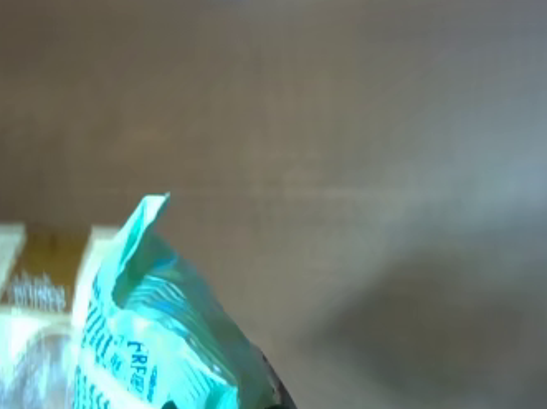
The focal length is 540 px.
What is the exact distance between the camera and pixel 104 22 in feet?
1.336

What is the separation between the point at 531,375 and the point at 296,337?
0.128m

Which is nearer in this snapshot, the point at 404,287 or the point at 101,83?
the point at 404,287

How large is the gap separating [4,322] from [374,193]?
28.5cm

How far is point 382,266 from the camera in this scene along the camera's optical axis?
308 mm

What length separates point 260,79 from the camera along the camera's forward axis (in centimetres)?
34.9

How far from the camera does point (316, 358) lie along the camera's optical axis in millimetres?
319

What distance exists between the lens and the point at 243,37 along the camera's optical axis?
35.7 centimetres

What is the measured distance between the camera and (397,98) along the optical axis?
313 mm

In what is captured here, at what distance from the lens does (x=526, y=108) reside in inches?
11.24

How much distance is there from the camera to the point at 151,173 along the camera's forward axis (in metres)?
0.379

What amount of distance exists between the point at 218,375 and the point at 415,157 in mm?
245

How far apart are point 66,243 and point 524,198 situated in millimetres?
306

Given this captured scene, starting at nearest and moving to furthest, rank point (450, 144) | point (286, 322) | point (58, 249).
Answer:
point (450, 144), point (286, 322), point (58, 249)

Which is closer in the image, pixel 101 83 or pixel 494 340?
pixel 494 340

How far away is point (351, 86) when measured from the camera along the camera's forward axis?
0.324 meters

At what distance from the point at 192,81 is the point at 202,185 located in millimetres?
73

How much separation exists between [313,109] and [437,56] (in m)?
0.075

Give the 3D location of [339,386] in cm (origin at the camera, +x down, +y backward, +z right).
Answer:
(10.7, -31.2, 3.9)

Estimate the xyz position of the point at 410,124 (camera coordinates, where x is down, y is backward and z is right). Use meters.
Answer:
(-0.045, -0.309, 0.076)

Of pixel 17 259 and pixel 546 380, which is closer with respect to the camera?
pixel 546 380

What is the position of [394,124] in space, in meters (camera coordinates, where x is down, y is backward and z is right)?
(-0.045, -0.312, 0.068)

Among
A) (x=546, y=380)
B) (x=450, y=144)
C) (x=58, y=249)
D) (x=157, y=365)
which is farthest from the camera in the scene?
(x=58, y=249)
